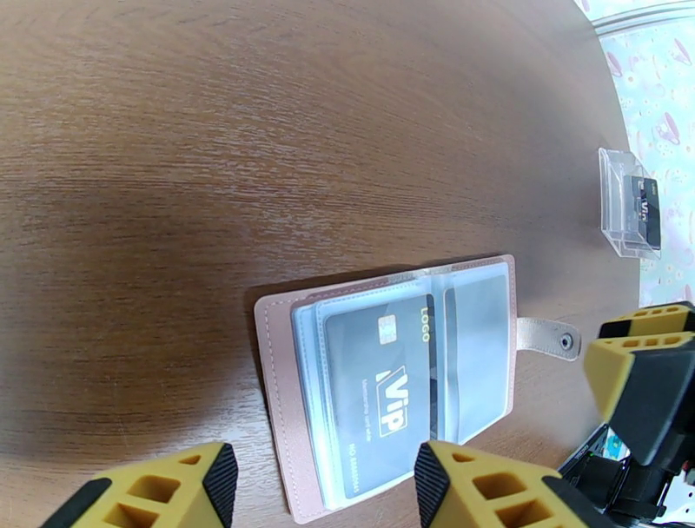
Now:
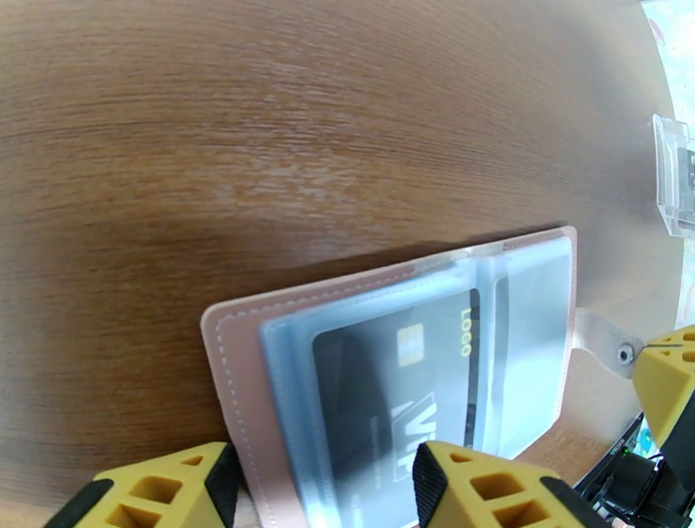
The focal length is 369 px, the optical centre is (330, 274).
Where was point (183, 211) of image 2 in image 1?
[219, 244]
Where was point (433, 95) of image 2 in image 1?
[384, 163]
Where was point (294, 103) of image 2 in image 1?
[289, 173]
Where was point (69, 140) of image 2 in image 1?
[137, 189]
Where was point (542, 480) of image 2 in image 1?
on the gripper
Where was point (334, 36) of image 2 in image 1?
[316, 123]
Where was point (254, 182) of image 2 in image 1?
[264, 227]
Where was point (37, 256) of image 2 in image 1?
[112, 269]
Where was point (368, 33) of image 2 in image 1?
[339, 119]
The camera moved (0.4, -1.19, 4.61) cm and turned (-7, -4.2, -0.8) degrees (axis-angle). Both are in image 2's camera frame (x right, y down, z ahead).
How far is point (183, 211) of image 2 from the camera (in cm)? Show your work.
In image 1: (219, 244)
Lens distortion: too large to triangulate
Estimated depth ≈ 7.8 cm
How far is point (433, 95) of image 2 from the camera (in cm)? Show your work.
In image 1: (384, 163)
Lens distortion: too large to triangulate
Estimated depth ≈ 10.1 cm
